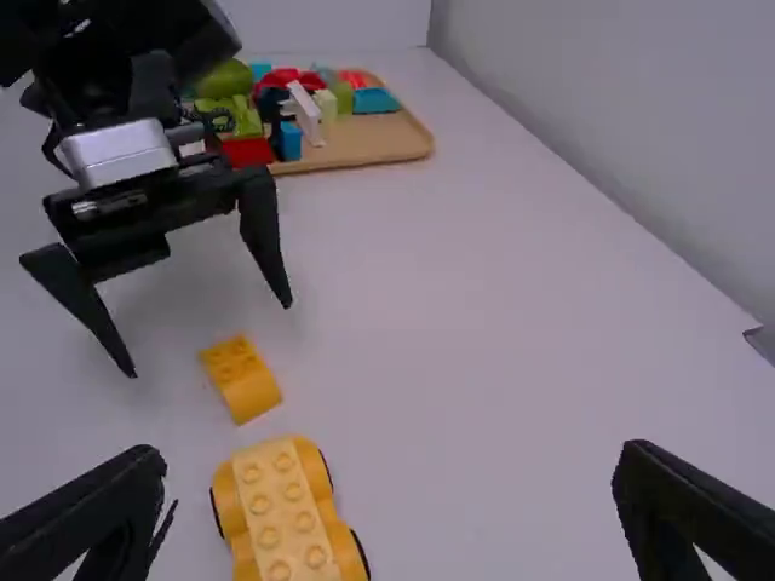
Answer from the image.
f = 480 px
Camera frame question: should the TCP go up or down to point at the dark wheel at (356, 539)?
Direction: down.
What is the lateral distance, with direction, from the gripper tips to the block at (235, 368)? No need to be exact.
It's 10 centimetres to the left.
Operator check: the dark wheel at (356, 539) left or right of TCP?
left
fingertips to the dark wheel at (356, 539), forward component along the approach axis only? No need to be exact.
Looks like 8 centimetres.
